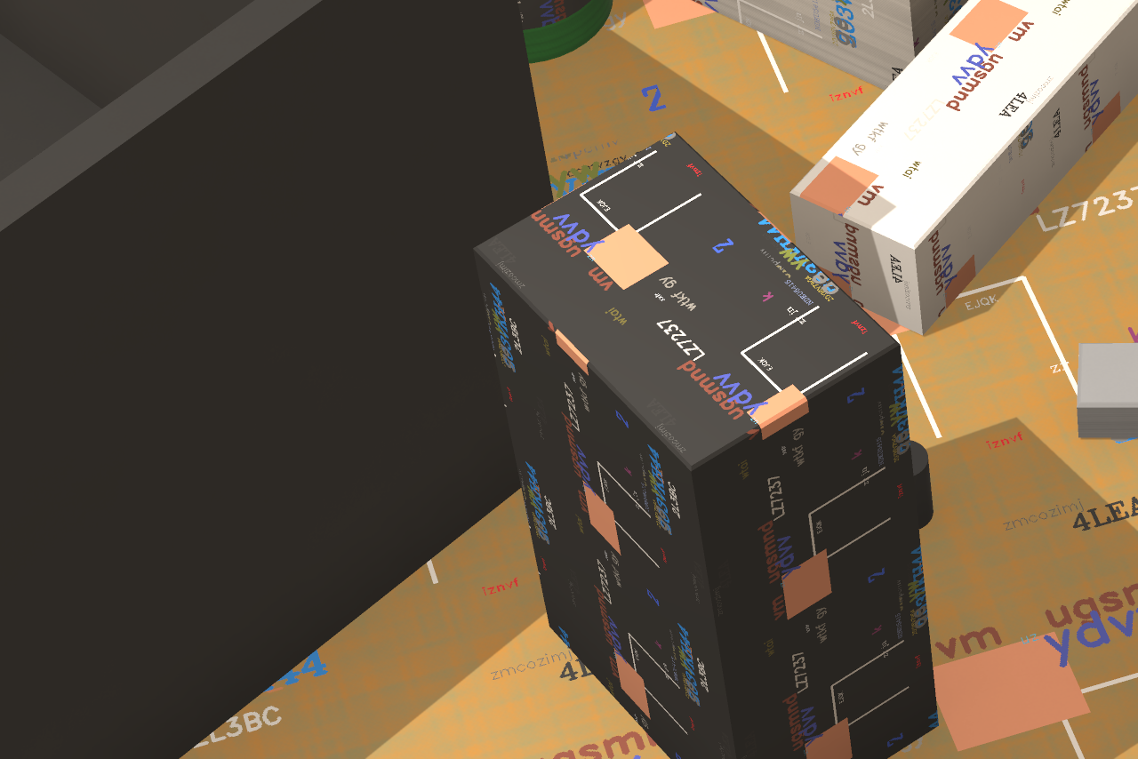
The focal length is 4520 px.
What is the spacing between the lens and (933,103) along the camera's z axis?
134.7cm

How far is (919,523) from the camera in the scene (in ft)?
4.227

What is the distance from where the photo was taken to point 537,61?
1.435m

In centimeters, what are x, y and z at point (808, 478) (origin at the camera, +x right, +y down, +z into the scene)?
(6.0, 2.5, 113.7)

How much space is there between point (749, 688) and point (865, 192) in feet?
0.673

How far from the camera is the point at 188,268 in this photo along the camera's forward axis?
1.161m

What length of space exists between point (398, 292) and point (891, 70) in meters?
0.234

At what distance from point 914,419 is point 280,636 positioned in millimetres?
197

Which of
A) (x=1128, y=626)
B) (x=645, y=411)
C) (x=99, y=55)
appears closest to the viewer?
(x=645, y=411)

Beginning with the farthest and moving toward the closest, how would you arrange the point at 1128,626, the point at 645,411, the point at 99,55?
1. the point at 99,55
2. the point at 1128,626
3. the point at 645,411

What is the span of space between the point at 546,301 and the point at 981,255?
0.784 feet

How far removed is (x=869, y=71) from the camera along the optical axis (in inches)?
55.36

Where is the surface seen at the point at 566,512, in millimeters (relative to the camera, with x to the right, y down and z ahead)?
(-1, 36, 1212)

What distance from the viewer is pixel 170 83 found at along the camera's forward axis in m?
1.131

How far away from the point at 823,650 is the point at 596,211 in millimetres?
131

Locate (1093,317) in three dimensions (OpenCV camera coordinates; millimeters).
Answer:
(155, -18, 1336)

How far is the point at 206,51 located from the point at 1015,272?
0.315 m

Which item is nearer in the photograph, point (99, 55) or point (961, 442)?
point (961, 442)

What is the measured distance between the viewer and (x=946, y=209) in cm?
131.8

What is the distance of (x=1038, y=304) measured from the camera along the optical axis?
1.342 m

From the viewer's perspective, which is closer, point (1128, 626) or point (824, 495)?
point (824, 495)

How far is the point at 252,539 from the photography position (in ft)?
4.069
